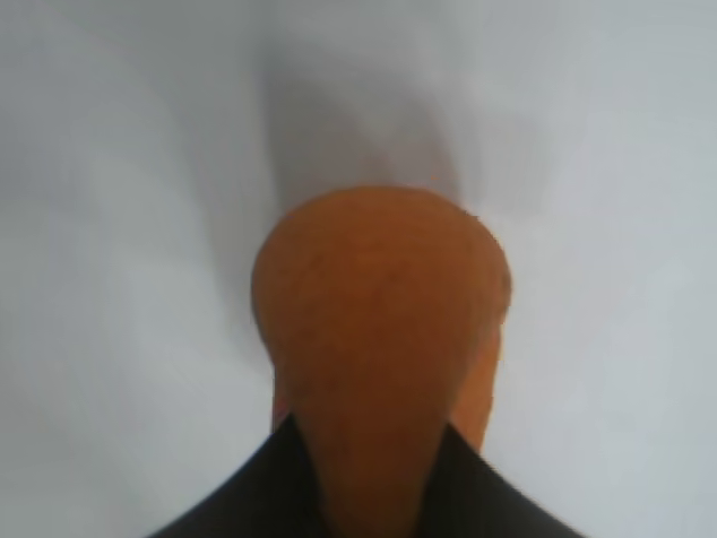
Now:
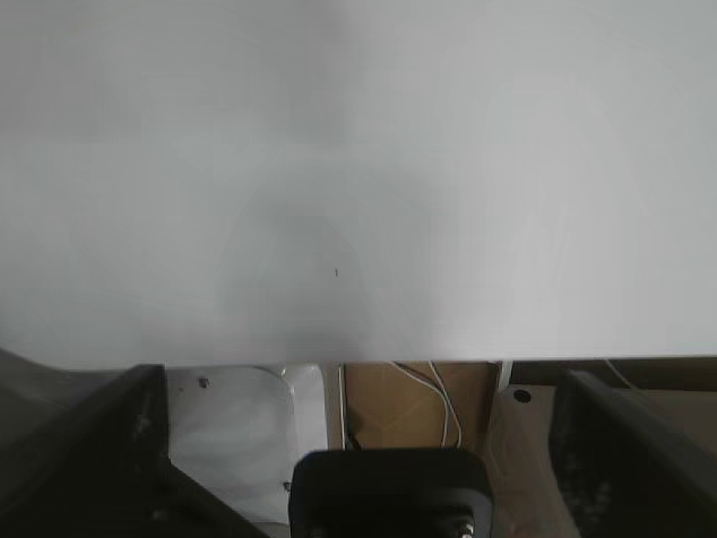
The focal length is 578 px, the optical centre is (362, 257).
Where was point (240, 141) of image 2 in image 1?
out of view
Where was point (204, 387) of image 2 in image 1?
out of view
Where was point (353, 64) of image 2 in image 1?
out of view
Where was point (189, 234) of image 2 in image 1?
out of view
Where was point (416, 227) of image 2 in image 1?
out of view
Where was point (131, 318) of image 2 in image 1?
out of view
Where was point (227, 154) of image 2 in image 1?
out of view
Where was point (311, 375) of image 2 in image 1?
out of view
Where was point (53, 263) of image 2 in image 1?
out of view
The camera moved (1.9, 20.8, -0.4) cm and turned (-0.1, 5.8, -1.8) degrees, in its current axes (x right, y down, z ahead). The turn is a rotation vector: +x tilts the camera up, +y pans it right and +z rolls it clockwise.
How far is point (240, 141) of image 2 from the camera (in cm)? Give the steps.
In image 1: out of view, so can't triangulate
Estimated depth ≈ 24.3 cm
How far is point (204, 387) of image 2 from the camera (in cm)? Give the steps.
In image 1: out of view, so can't triangulate
Estimated depth ≈ 48.9 cm
